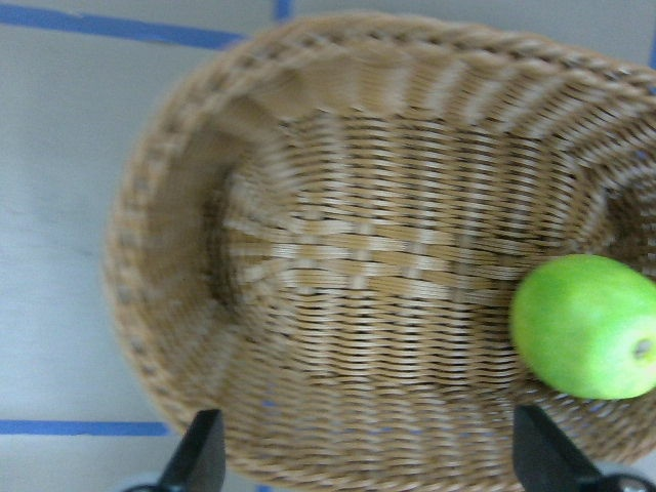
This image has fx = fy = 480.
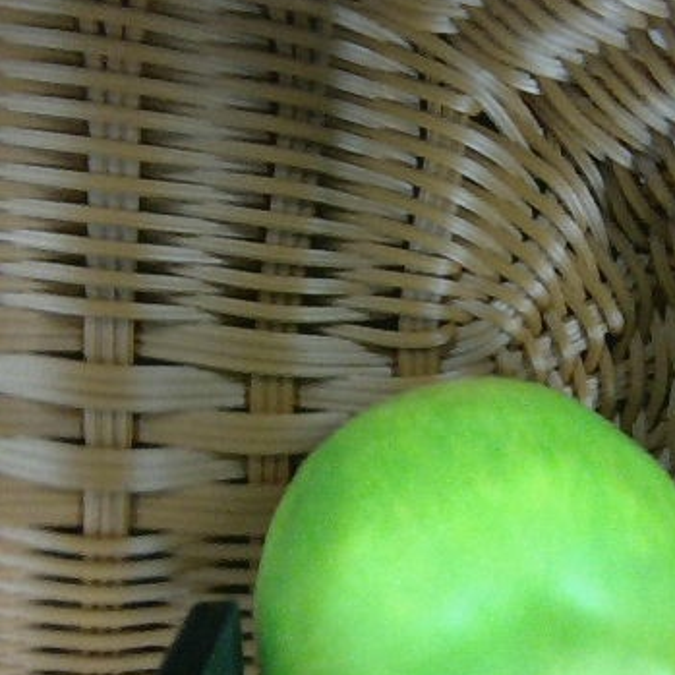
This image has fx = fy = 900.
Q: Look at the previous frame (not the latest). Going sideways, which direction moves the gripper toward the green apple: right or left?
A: right
